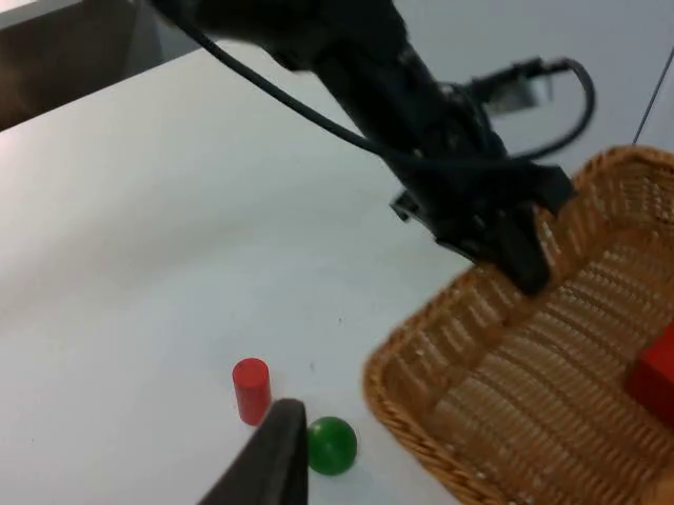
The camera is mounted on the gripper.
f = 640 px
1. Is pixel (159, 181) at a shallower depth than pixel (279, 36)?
no
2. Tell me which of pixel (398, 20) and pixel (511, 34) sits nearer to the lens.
pixel (398, 20)
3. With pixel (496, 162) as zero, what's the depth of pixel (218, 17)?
-5.5cm
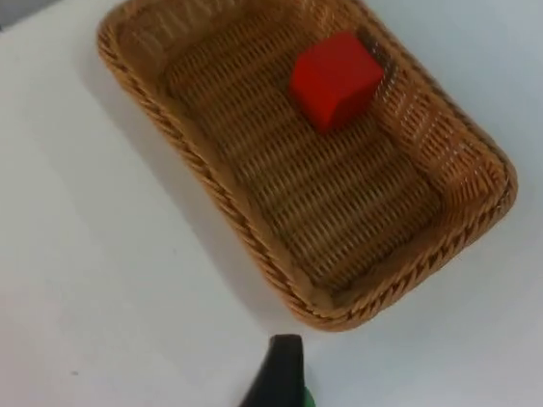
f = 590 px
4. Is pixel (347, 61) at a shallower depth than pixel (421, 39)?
yes
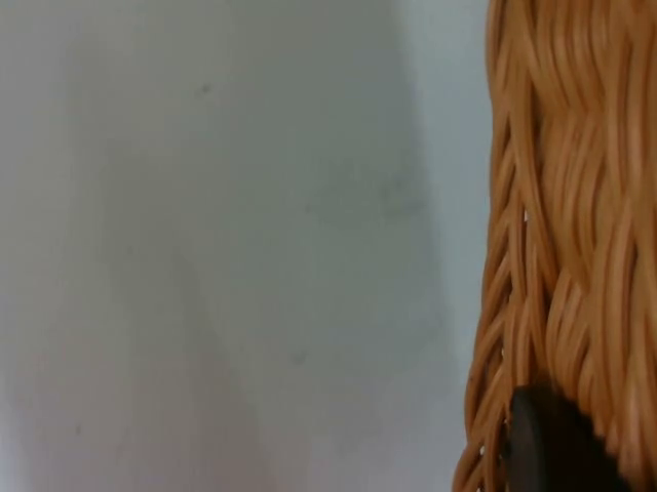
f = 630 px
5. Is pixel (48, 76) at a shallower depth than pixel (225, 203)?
yes
